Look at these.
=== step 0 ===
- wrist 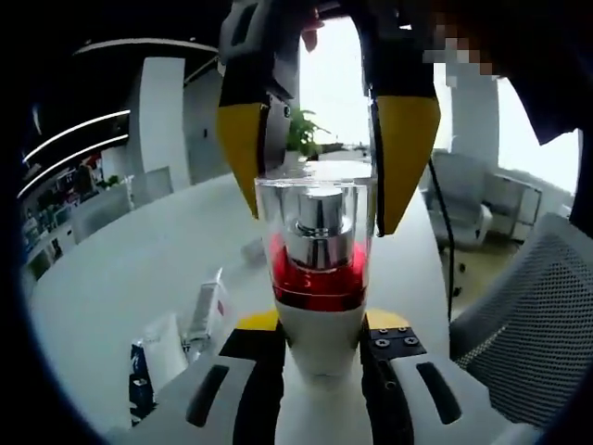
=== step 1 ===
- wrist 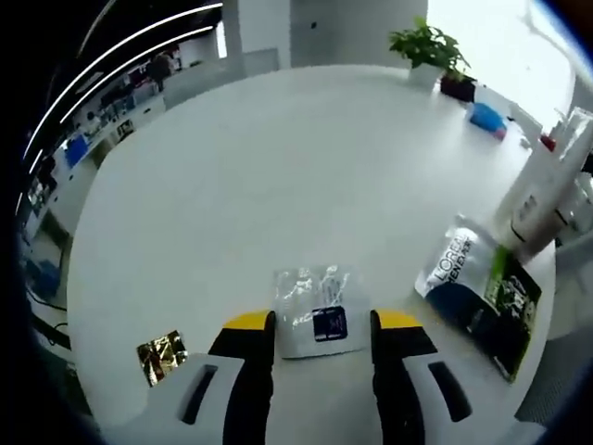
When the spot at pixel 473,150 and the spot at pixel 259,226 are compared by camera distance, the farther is the spot at pixel 473,150.
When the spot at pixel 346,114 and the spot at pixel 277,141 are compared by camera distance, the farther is the spot at pixel 346,114.
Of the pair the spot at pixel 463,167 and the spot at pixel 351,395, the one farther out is the spot at pixel 463,167.
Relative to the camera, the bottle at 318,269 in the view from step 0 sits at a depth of sixty-five millimetres.
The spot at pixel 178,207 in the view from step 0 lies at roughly six hundred two millimetres from the camera.
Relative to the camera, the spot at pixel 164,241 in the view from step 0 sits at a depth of three hundred sixty-four millimetres.
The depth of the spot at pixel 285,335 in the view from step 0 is eighty-nine millimetres.
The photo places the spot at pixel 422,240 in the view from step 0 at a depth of three hundred thirty-five millimetres.
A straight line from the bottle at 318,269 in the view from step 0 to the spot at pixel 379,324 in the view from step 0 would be forty-nine millimetres long.
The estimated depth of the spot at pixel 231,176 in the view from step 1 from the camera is two hundred eleven millimetres.
